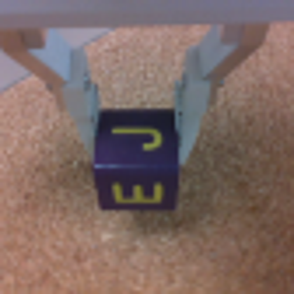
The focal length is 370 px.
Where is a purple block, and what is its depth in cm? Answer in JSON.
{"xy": [134, 166], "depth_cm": 15.4}
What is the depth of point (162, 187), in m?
0.163
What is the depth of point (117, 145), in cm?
15.9
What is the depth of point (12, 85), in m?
0.307
